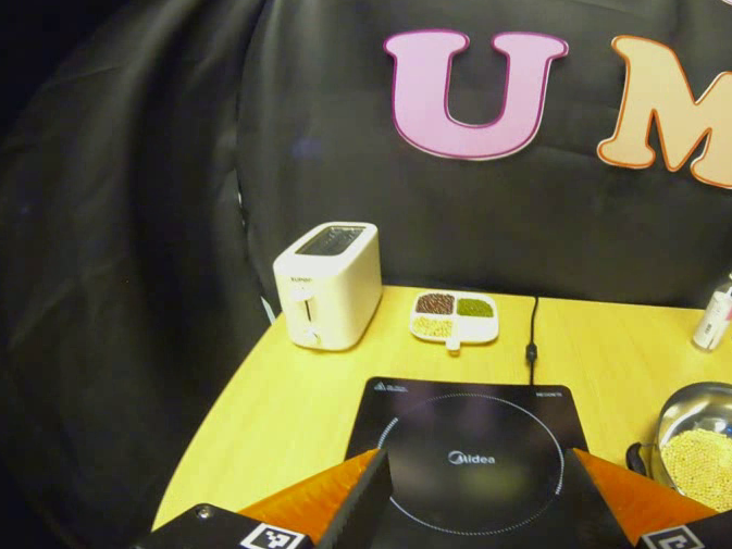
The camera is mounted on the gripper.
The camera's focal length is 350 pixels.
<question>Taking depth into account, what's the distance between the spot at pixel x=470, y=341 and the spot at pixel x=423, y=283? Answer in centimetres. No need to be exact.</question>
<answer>22 cm</answer>
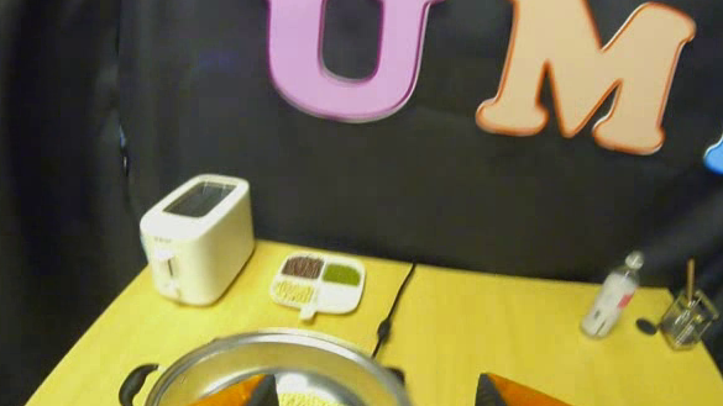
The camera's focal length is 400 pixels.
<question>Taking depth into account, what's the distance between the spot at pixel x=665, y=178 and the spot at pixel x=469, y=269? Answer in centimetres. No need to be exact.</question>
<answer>44 cm</answer>
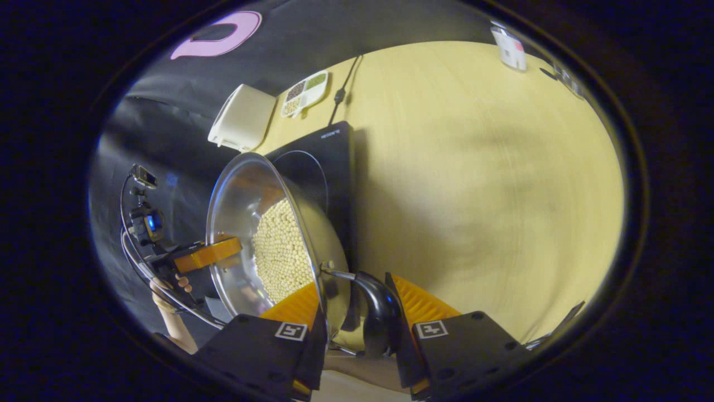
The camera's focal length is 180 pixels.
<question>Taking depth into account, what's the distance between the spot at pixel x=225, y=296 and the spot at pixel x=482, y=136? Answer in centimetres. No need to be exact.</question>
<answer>51 cm</answer>
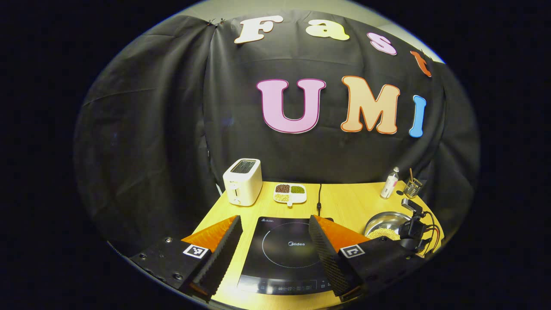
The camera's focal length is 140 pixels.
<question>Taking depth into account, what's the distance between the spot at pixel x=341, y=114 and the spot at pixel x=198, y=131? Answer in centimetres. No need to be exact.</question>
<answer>76 cm</answer>
